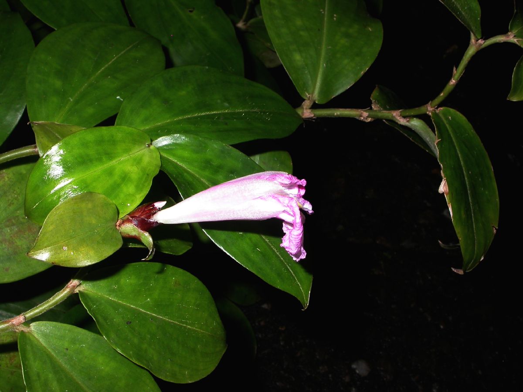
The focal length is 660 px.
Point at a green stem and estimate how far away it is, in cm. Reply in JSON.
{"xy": [423, 107], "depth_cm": 28.7}
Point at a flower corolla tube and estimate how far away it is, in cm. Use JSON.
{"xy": [249, 206], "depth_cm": 23.0}
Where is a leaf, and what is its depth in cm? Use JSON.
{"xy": [207, 106], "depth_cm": 26.4}
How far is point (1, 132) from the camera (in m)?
0.276
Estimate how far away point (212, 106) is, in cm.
26.5
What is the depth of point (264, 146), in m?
0.322
